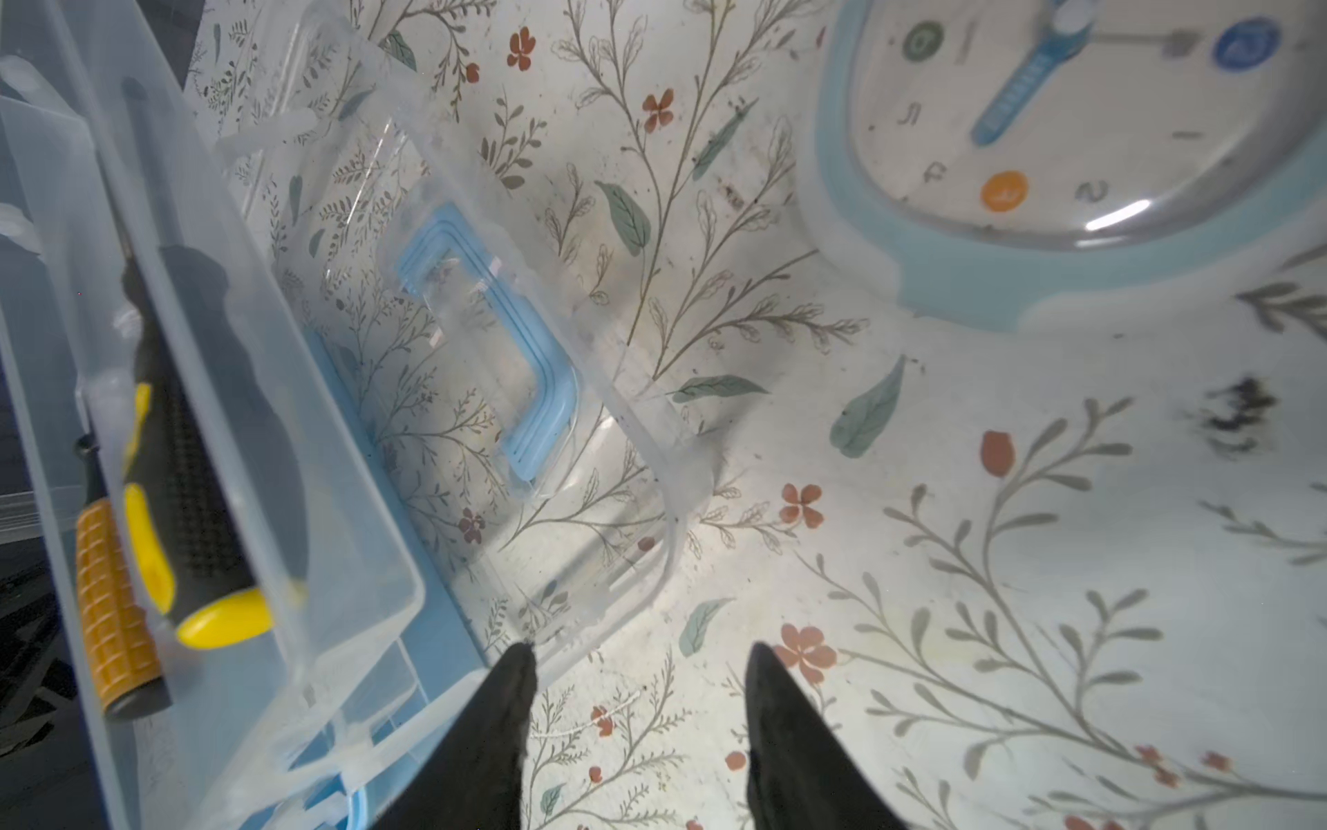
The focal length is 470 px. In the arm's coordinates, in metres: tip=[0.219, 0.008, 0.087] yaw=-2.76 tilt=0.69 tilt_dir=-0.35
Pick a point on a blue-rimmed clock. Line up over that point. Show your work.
Blue-rimmed clock: pixel (1063, 144)
Spot straight below the gripper: (754, 553)
Offset right in the picture ≈ 0.073 m
Offset up in the picture ≈ 0.100 m
Picture right, in the arm's axes = (cos(yaw), sin(yaw)) = (cos(-2.76), sin(-2.76)) = (-0.928, -0.372)
Picture up, in the arm's axes = (-sin(yaw), cos(yaw)) = (0.372, -0.928)
Move = offset right · picture right + offset up · picture up = 0.073 · (-0.928, -0.372) + 0.100 · (0.372, -0.928) = (-0.031, -0.120) m
Target = tip + move = (0.219, 0.008) + (-0.031, -0.120) = (0.188, -0.112) m
Length of the move = √((-0.031)² + (-0.120)²) = 0.124 m
Lined up before the move (within 0.02 m)? 0.124 ≥ 0.02, so no
